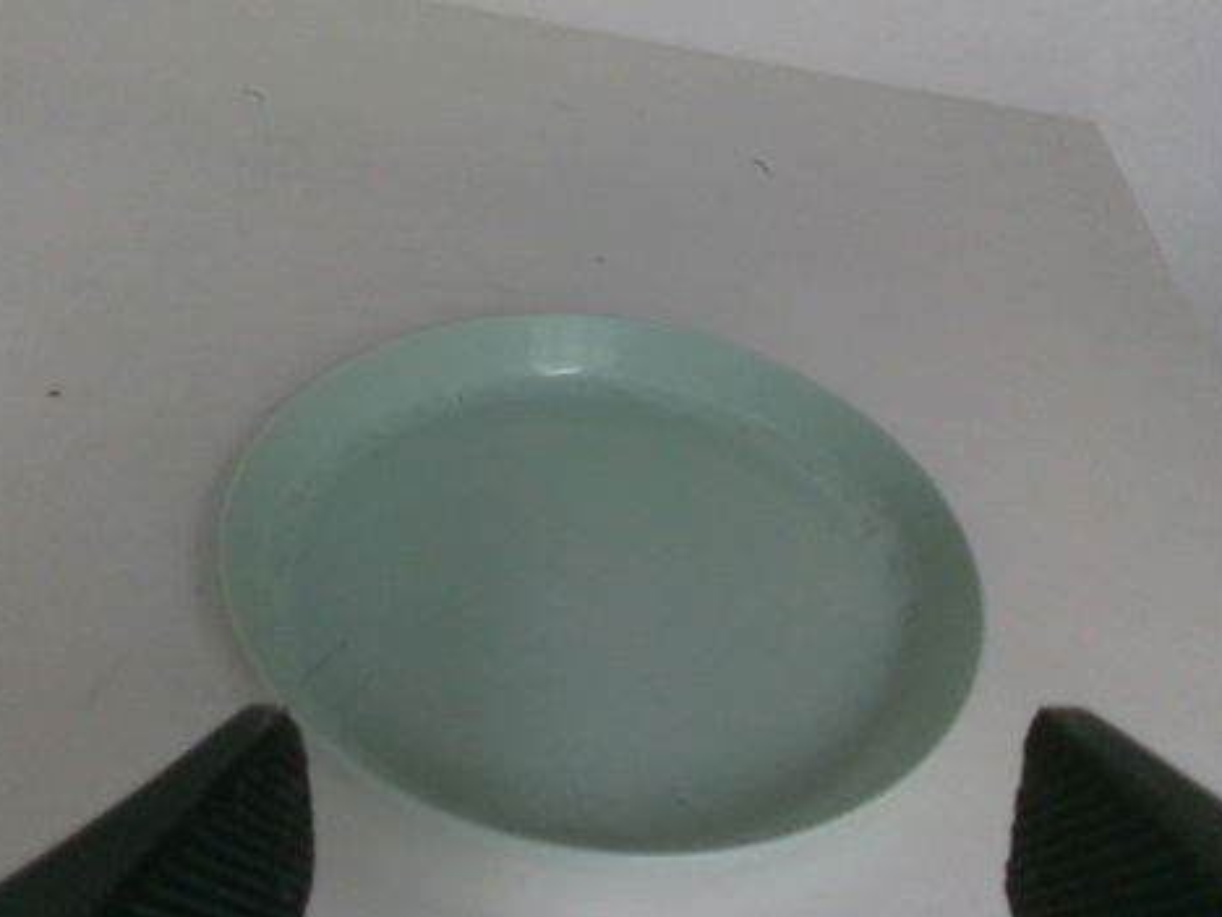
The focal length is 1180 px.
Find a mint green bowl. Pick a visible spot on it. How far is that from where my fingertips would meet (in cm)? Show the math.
Where the fingertips would meet: at (674, 782), depth ~ 11.9 cm
Mint green bowl: at (599, 563), depth ~ 31.6 cm
Ahead = object depth - fingertip depth = 31.6 - 11.9 = 19.7 cm
Right of the fingertips ~ -0.9 cm
Down from the fingertips ~ -0.6 cm
Distance = sqrt(ahead**2 + right**2 + down**2) = sqrt(19.7**2 + (-0.9)**2 + (-0.6)**2) = 19.7 cm
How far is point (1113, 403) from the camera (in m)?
0.414
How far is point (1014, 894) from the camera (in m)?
0.119
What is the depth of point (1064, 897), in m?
0.107
